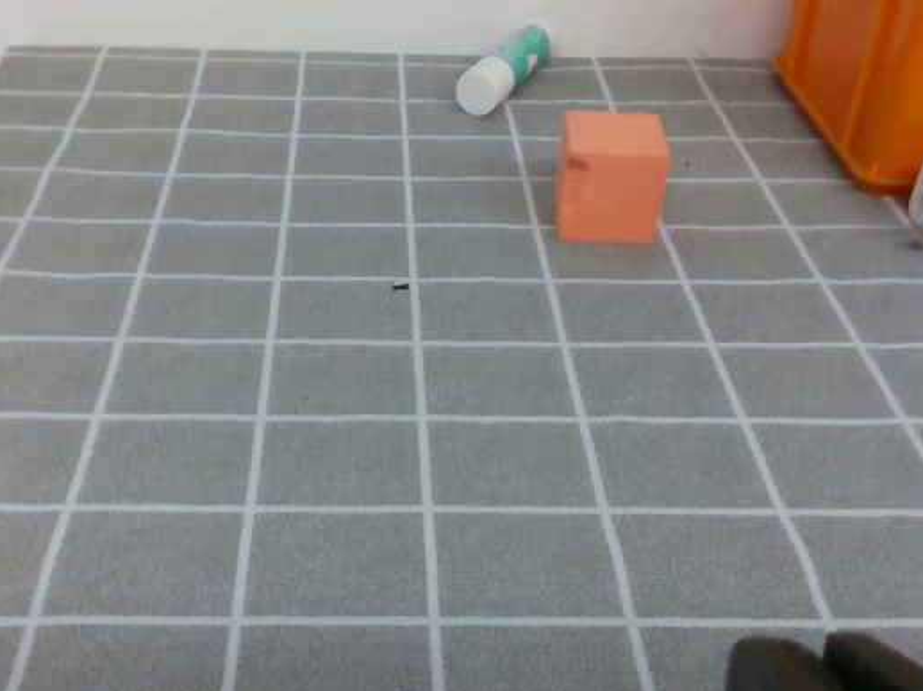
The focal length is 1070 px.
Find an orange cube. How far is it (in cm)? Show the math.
Location: (615, 159)
Opposite edges: (609, 242), (614, 114)
Size in pixels = √((614 - 609)² + (242 - 114)²) = 128 px
Physical size ≈ 5.0 cm
Distance = focal length × physical size / size in pixels = 1070 × 5.0 / 128 = 41.8 cm
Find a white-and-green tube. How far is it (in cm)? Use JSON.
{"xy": [484, 88], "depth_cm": 51.9}
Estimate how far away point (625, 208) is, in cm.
41.8
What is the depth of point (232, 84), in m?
0.547
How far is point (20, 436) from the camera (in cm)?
33.6
